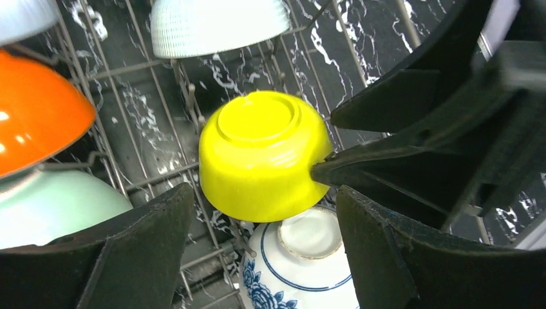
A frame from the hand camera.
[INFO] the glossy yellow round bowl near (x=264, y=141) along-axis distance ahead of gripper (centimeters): 4.0
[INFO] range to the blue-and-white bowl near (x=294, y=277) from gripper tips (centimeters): 7.4
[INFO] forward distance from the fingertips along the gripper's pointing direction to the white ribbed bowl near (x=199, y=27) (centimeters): 9.9
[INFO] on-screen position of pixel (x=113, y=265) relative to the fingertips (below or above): below
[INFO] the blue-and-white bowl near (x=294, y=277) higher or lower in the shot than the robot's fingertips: lower
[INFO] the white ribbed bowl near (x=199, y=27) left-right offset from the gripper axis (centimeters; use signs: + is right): -4.2
